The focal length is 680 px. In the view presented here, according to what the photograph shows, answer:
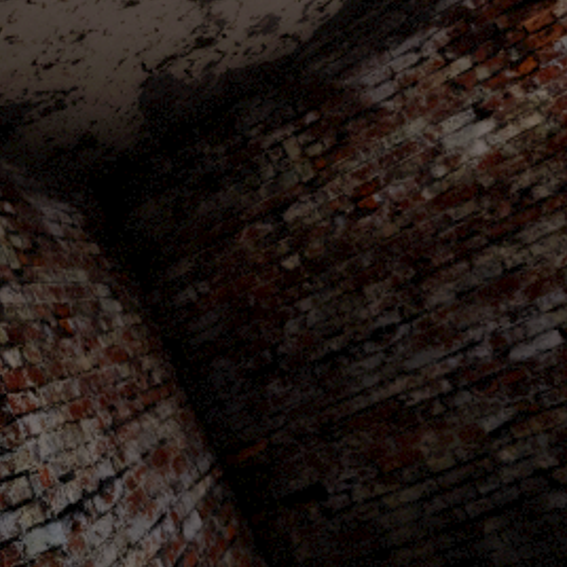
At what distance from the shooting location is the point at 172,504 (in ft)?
10.7

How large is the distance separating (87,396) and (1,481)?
2.15 feet

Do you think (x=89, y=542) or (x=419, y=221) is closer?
(x=89, y=542)

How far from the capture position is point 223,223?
14.0 feet

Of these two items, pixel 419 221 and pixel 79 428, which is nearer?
pixel 79 428

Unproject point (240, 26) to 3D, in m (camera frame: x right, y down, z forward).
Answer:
(-0.23, -1.26, 3.30)

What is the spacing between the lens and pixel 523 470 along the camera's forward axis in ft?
13.3

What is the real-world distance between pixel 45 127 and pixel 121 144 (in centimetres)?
77

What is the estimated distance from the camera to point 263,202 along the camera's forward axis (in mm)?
4240

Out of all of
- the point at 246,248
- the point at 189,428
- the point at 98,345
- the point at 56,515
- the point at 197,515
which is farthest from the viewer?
the point at 246,248

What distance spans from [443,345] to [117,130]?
7.28 feet

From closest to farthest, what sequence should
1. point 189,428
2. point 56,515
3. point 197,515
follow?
point 56,515 → point 197,515 → point 189,428

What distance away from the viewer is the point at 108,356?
3354mm

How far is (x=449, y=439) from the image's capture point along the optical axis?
162 inches

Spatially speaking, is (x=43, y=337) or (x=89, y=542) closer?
(x=89, y=542)

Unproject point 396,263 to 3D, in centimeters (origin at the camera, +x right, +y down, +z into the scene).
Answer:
(62, -12, 414)

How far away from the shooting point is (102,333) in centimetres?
341

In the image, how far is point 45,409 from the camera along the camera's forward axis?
2549 mm

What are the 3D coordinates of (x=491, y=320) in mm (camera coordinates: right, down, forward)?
(1111, 198, 4077)

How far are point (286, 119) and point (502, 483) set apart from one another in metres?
2.41

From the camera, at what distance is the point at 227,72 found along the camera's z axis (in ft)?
12.3

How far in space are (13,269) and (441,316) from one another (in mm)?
2431

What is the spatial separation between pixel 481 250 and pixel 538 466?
1.20m
